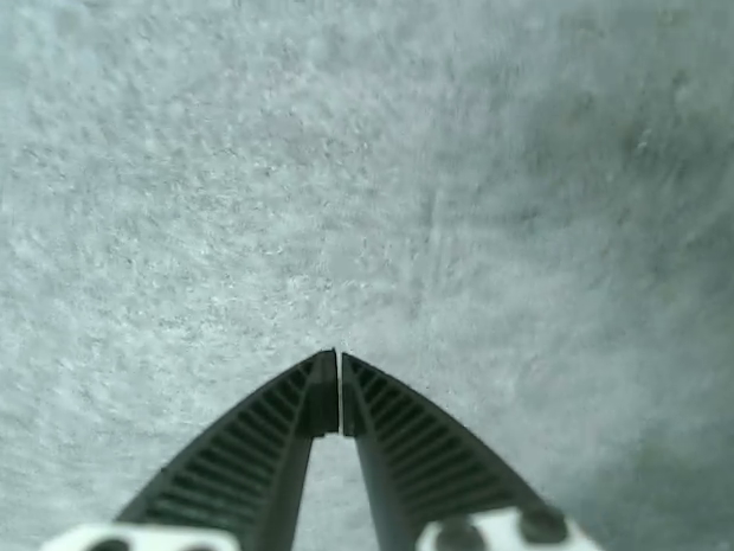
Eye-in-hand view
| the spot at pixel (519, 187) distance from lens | 0.24 metres. |
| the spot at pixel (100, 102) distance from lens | 0.26 metres. |
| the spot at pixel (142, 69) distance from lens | 0.25 metres. |
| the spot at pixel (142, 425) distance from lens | 0.28 metres. |
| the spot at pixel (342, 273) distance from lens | 0.25 metres. |
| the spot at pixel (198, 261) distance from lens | 0.26 metres. |
